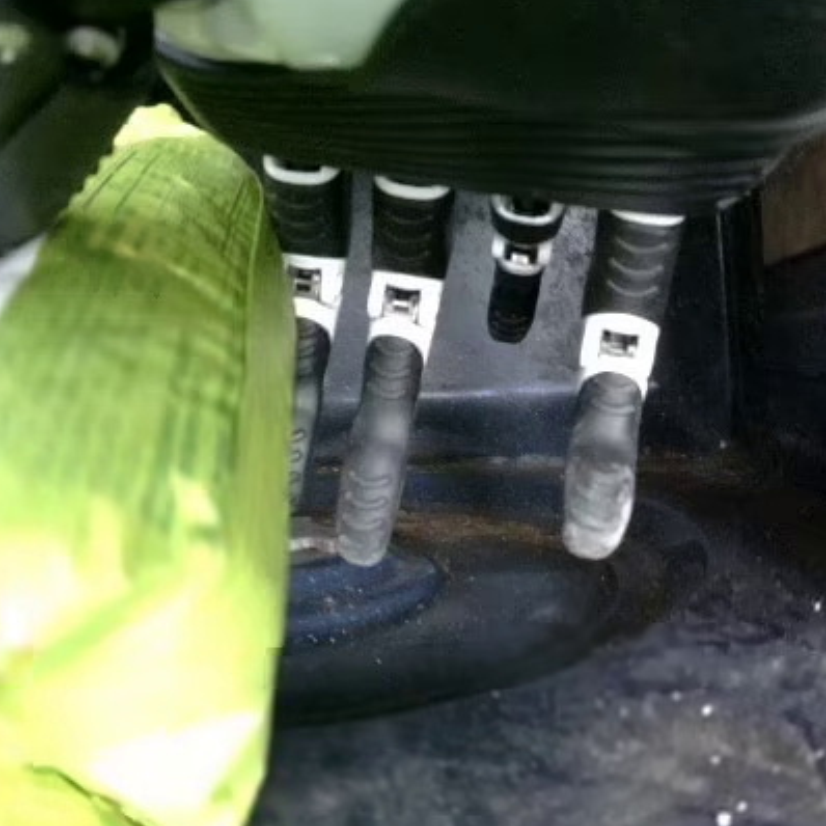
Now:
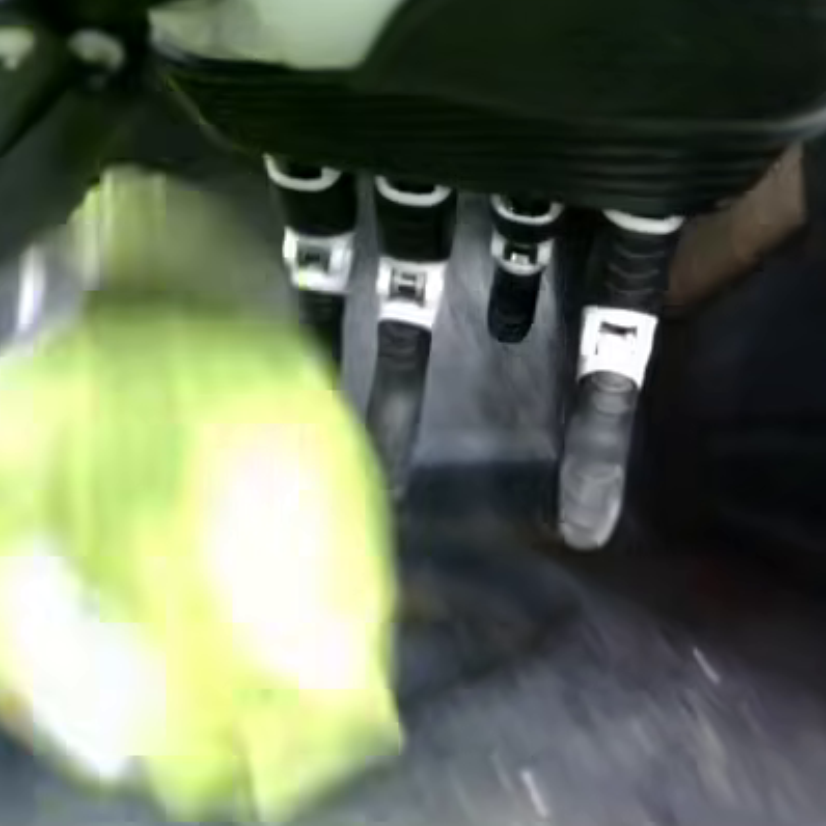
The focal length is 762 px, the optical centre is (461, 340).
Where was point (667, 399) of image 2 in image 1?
[759, 344]
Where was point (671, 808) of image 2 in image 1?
[810, 731]
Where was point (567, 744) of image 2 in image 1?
[722, 682]
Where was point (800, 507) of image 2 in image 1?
out of view
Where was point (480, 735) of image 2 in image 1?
[652, 680]
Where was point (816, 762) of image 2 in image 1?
out of view
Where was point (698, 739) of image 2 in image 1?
[822, 674]
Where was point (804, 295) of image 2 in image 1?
out of view
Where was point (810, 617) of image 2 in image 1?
out of view
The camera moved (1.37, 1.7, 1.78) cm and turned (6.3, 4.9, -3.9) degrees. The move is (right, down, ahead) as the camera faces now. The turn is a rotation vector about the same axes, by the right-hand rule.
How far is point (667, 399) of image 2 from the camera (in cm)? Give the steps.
Match in image 1: (759, 344)
Lens distortion: too large to triangulate
Estimated depth: about 24.4 cm
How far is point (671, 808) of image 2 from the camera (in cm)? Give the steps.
Match in image 1: (810, 731)
Lens distortion: too large to triangulate
Estimated depth: about 6.2 cm
